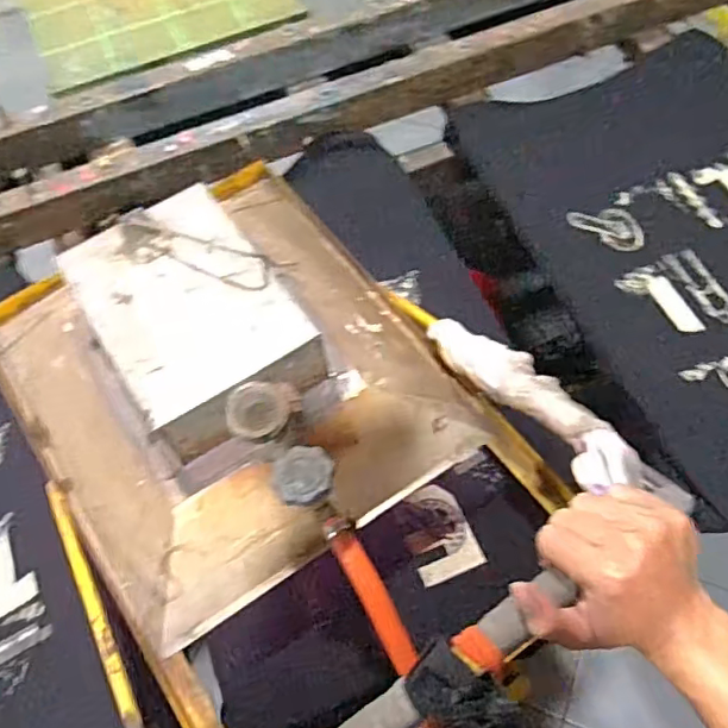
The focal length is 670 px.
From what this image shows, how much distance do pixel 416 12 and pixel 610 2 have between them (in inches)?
10.42

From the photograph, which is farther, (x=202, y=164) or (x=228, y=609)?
(x=202, y=164)

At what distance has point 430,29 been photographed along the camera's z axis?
1.048 m

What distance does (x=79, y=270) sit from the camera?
1.950 ft

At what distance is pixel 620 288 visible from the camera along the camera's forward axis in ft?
2.538

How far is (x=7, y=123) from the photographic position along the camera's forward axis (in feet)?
3.116

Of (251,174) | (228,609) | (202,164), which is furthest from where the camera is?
(202,164)

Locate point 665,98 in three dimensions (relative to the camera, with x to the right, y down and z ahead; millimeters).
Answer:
(397, -339, 930)

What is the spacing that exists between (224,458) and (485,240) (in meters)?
0.457

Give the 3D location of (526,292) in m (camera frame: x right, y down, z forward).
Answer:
(0.192, -0.078, 0.804)

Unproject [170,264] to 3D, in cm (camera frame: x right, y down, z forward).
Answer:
(-16.2, -7.9, 59.4)

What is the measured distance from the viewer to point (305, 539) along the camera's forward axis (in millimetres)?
587

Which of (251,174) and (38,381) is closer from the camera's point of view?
(38,381)

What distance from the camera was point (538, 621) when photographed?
37.5cm

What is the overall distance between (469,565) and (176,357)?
325mm

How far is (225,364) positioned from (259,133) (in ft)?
1.558

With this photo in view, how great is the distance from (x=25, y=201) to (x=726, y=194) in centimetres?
84.9

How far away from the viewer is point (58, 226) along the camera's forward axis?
93.1 cm

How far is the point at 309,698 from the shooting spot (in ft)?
1.875

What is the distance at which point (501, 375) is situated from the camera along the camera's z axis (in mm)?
558

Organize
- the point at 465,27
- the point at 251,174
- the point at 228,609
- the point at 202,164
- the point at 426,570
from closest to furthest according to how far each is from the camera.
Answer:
the point at 228,609, the point at 426,570, the point at 251,174, the point at 202,164, the point at 465,27

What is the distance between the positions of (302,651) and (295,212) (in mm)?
469

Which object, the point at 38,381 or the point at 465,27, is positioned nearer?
the point at 38,381
